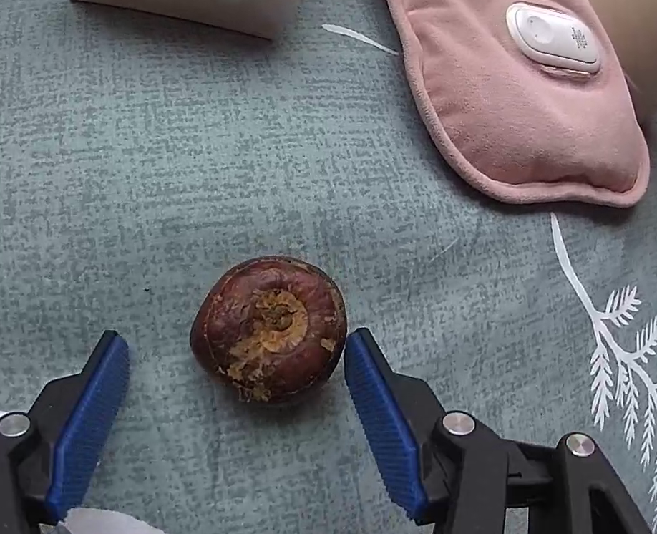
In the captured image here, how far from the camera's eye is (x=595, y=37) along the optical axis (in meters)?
0.185

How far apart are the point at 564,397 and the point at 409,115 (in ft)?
0.464

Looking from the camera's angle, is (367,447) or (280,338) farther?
(367,447)

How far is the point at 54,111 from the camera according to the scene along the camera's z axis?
0.118m

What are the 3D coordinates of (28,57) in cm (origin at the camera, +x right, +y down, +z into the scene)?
(-10.5, -7.5, 11.8)

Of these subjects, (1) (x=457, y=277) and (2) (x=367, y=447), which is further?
(1) (x=457, y=277)

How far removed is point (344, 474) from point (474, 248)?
94 mm

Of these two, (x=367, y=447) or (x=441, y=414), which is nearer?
(x=441, y=414)

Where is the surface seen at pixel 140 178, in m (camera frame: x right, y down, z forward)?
(-0.057, -0.027, 0.124)

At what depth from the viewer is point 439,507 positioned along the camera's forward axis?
6.9cm

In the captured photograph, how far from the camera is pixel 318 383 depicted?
116 mm

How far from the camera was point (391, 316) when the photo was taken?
0.489 ft

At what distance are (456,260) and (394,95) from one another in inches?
2.80

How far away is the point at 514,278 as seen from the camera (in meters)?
0.172

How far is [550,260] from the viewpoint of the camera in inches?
7.15

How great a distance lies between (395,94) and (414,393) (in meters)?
0.125

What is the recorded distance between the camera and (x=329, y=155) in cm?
15.1
